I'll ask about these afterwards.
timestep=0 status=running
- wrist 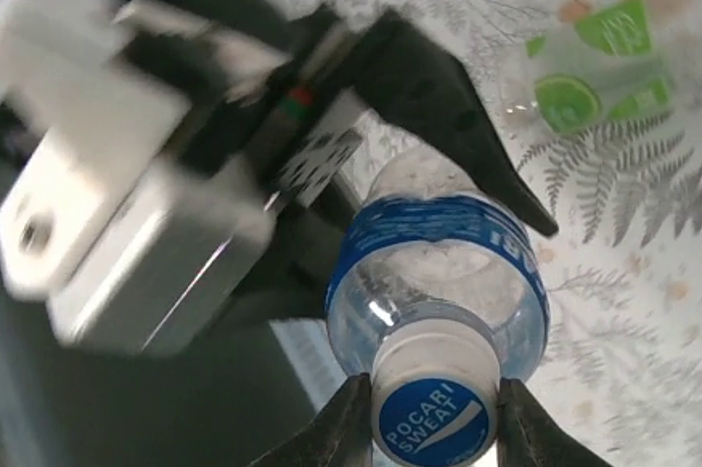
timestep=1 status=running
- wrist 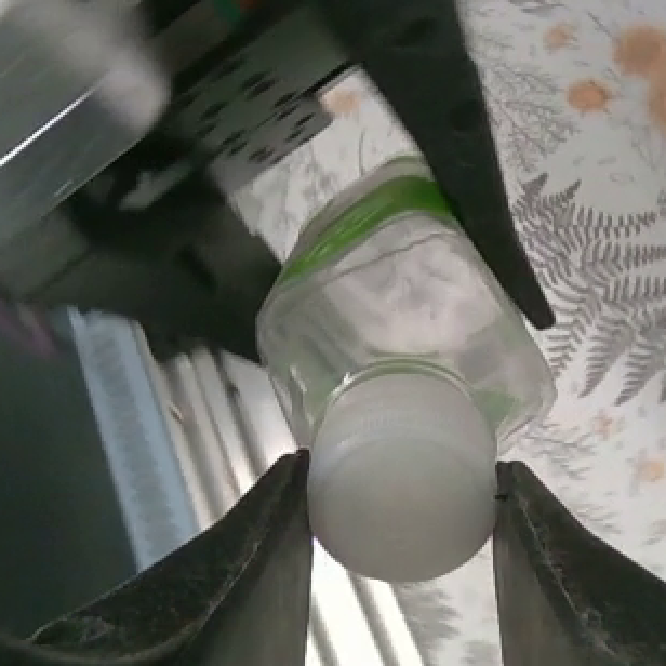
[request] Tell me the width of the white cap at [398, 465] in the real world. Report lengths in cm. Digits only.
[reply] 3.0
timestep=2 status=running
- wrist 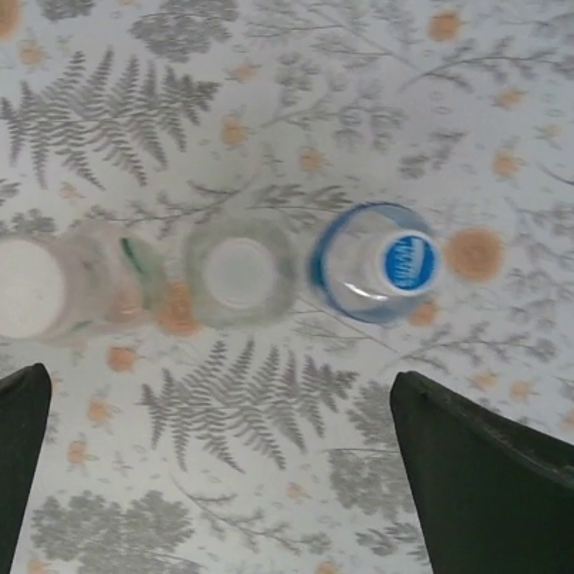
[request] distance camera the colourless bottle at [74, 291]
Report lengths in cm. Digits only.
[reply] 21.5
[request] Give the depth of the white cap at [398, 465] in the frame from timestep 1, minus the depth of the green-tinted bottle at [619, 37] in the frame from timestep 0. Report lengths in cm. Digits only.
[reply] -23.2
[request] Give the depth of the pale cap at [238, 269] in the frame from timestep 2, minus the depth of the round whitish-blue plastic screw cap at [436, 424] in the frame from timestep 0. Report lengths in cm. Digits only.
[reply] 11.2
